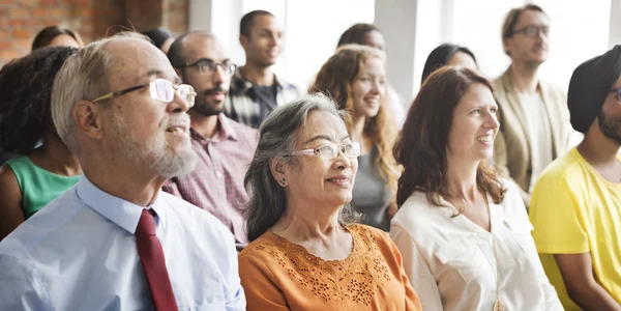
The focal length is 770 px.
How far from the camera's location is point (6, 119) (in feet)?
7.36

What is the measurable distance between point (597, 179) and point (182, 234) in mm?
1598

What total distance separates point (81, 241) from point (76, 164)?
960mm

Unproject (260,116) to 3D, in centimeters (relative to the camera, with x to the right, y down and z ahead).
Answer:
(-25, -19, 377)

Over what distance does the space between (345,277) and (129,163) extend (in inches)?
25.2

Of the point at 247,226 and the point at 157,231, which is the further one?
the point at 247,226

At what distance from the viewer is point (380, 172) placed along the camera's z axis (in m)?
3.04

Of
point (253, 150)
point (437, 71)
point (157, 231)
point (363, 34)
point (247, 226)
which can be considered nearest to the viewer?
point (157, 231)

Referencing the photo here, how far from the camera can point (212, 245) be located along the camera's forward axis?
5.45 ft

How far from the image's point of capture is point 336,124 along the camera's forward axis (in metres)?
2.06

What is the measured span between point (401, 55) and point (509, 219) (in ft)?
7.52

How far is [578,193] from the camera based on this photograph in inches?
99.7

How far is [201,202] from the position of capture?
2.74 meters

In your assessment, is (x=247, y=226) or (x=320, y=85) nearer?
(x=247, y=226)

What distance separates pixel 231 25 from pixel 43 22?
5.13 feet

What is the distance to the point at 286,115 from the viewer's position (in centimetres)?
204

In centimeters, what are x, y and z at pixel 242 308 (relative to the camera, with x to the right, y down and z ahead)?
(-15, 34, 170)

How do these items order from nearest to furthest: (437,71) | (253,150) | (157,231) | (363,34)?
(157,231) → (437,71) → (253,150) → (363,34)

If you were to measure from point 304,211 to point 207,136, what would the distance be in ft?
3.55

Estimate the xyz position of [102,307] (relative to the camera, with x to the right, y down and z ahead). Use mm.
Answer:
(-391, 286, 1444)

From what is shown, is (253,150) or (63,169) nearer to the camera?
(63,169)

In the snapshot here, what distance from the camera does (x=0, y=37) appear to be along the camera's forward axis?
6203mm

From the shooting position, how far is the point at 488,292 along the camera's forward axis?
220 cm
